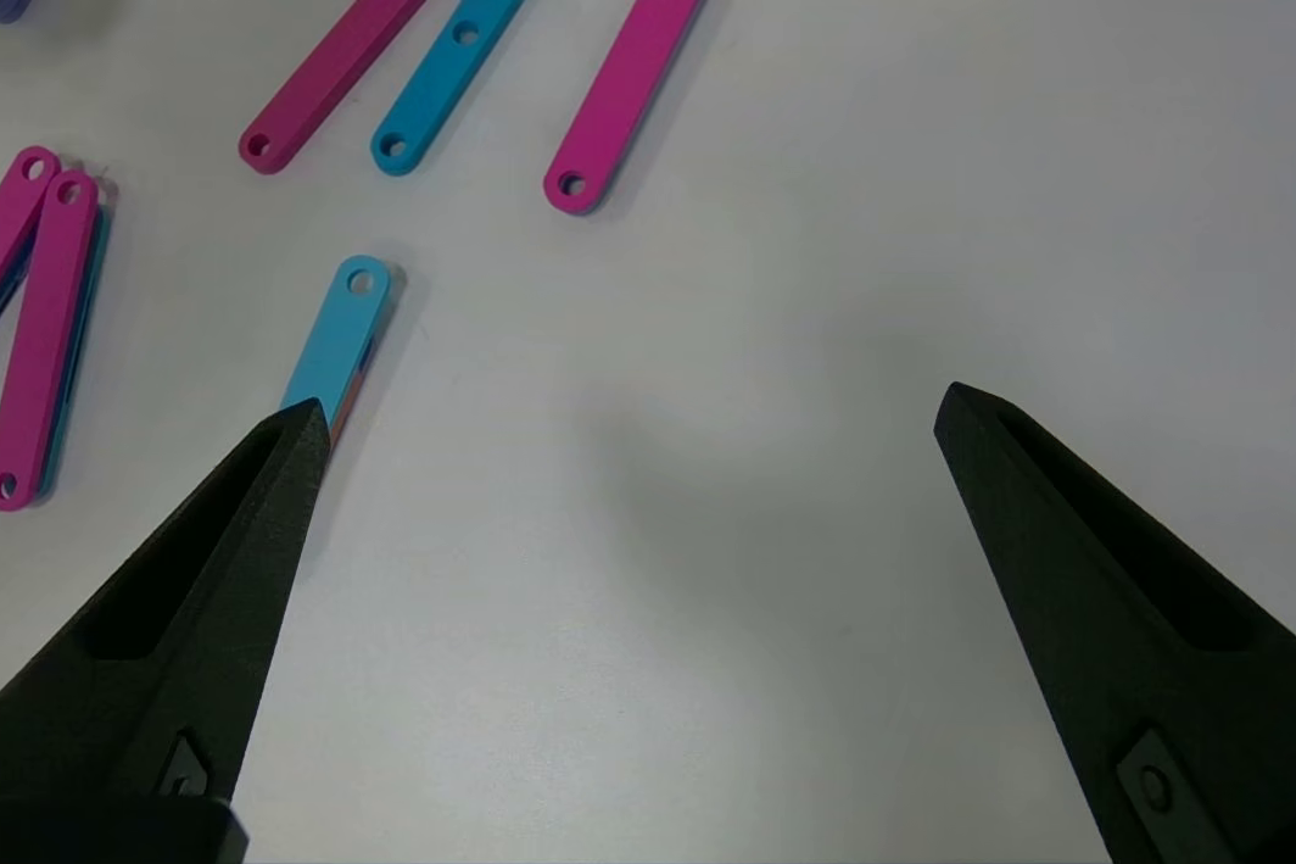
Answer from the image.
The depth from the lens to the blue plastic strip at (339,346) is 271 mm.
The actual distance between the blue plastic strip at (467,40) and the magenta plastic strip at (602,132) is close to 71 mm.
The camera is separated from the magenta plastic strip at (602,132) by 270 mm.
